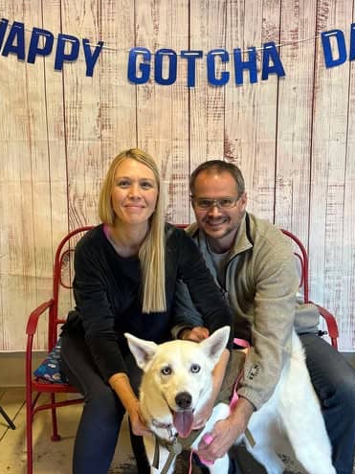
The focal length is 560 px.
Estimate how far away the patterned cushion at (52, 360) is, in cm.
211.1
